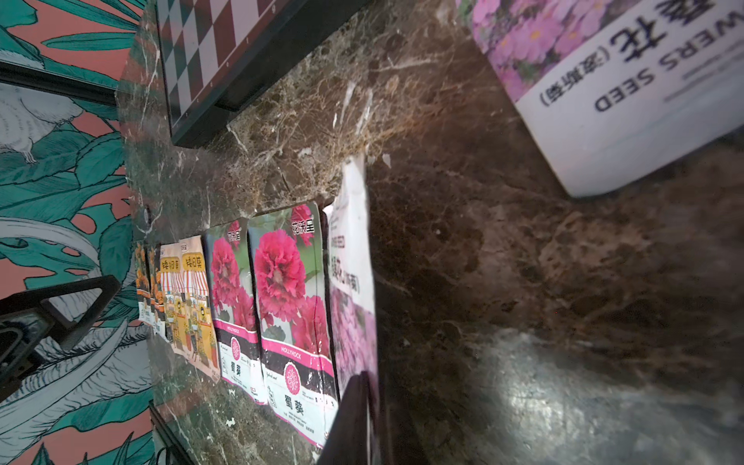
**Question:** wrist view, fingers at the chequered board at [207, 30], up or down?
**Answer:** up

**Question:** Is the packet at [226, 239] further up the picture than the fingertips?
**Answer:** yes

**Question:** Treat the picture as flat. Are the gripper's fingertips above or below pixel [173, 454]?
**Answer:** above

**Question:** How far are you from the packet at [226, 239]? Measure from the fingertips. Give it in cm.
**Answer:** 24.3 centimeters

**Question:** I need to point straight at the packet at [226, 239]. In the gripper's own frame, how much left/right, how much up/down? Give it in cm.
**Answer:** left: 15.4 centimeters; down: 3.7 centimeters

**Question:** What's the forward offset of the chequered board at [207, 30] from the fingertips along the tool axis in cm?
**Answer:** 19.1 centimeters

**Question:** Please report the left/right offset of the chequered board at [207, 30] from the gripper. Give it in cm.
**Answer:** left: 13.0 centimeters

